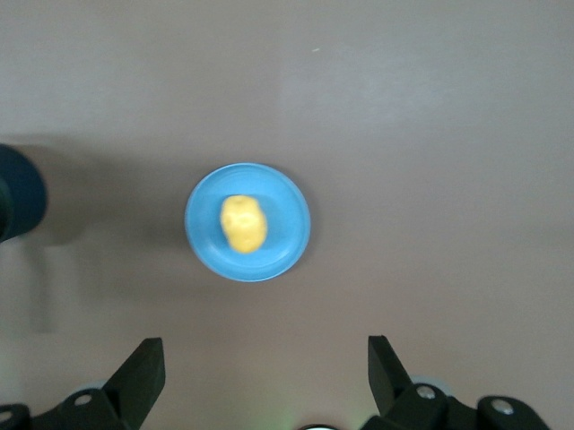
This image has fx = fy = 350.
**Question:** How far away does the spot at pixel (227, 249) sit from the point where this was shot?
**Answer:** 58.6 centimetres

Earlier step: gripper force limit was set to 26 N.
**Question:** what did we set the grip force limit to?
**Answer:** 26 N

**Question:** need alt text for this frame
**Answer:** Gripper view of a yellow lump-shaped item on a small blue dish.

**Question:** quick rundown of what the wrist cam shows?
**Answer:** A yellow, potato-like item sits on a round blue plate on a plain surface, with black gripper fingers along the bottom and a dark rounded object cut off at the left edge.

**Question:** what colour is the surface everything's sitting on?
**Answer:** It's a plain grey-beige.

